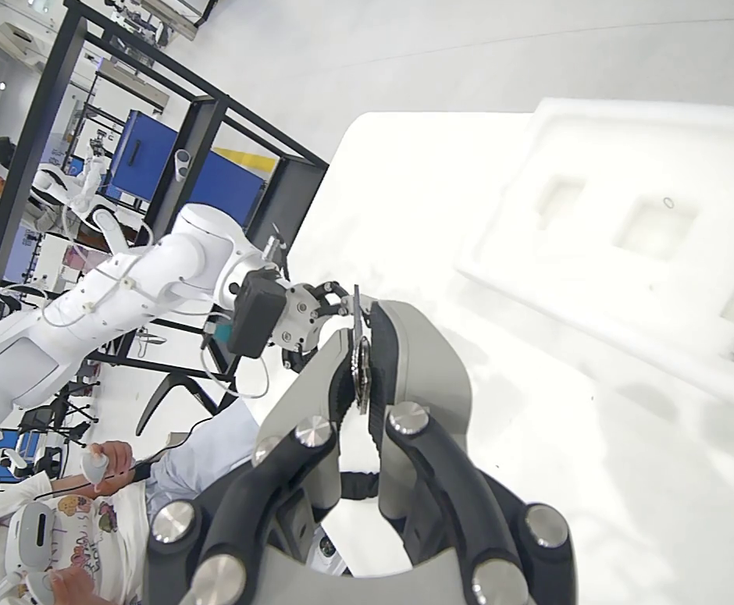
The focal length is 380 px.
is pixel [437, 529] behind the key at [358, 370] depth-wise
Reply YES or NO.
NO

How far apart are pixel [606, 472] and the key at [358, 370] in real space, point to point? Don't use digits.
three hundred millimetres

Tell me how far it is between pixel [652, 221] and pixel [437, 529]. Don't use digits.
three hundred forty millimetres

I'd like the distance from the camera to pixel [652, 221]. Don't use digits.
three hundred millimetres

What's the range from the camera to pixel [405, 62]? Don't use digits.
one thousand six hundred eighty-one millimetres

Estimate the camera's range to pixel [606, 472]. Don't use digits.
two hundred ninety-three millimetres

